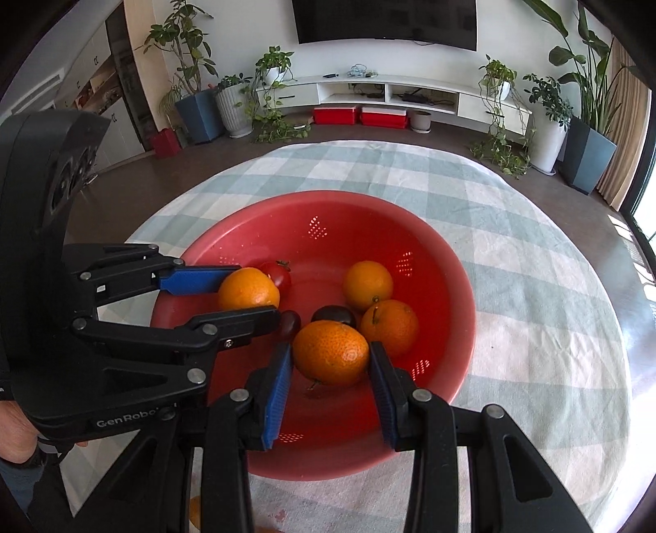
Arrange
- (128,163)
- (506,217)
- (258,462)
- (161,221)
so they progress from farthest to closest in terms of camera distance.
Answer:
(128,163), (161,221), (506,217), (258,462)

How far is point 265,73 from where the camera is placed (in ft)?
4.615

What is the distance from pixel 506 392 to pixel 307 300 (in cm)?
16.8

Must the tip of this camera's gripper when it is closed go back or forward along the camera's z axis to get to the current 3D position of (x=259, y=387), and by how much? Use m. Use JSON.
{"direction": "back", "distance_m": 0.050}

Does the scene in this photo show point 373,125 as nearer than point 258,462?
No

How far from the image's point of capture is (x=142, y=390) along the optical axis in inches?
2.38

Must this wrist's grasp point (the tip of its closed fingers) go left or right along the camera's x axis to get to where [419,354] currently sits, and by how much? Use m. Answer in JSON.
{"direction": "right", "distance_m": 0.050}

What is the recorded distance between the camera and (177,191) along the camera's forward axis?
1.448m

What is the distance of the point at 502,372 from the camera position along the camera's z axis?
0.463 feet

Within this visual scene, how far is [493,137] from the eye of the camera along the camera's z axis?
122.9cm

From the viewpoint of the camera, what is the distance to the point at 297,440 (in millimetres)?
99

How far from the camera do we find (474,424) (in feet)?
0.206

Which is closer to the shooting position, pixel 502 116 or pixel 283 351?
pixel 283 351

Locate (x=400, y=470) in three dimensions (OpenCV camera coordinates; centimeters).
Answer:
(4.3, 11.1, 11.6)

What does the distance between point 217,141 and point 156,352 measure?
2.531 meters

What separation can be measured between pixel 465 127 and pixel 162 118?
3.071 m

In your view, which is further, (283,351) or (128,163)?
(128,163)

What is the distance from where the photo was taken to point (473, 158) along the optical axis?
1.301 metres

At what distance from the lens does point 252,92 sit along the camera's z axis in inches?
60.43

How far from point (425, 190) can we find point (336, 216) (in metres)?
0.153

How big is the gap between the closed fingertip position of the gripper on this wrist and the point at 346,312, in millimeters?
40

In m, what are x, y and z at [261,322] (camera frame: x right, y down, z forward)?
(-0.036, 0.020, 0.130)

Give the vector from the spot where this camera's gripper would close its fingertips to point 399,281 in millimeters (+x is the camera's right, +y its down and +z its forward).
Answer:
(51, -39, 49)

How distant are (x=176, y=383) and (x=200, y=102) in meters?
2.525

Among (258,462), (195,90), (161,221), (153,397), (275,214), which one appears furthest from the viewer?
(195,90)

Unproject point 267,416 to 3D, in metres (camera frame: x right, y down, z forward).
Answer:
(-0.018, 0.040, 0.067)

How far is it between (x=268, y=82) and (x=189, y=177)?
0.987m
